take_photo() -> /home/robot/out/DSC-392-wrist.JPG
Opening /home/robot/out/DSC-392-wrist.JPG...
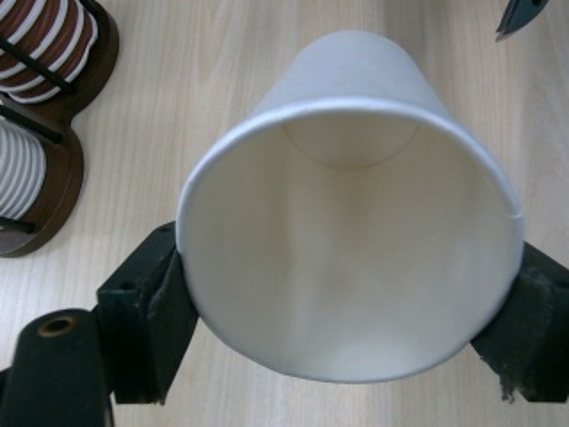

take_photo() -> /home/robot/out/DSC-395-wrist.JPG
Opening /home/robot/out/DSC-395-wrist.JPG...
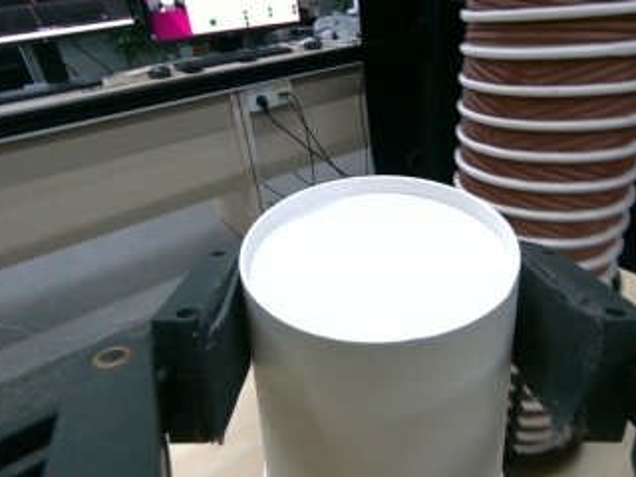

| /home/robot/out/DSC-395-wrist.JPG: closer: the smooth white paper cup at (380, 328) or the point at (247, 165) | smooth white paper cup at (380, 328) |
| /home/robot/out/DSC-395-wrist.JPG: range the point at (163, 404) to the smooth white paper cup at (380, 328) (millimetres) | 38 |
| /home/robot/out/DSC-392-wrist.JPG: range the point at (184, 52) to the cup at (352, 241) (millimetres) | 217 |
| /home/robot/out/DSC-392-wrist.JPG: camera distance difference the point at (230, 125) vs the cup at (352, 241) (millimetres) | 127 |
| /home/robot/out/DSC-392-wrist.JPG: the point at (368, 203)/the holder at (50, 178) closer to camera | point at (368, 203) |
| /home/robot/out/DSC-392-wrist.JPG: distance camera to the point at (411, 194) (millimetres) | 113 |
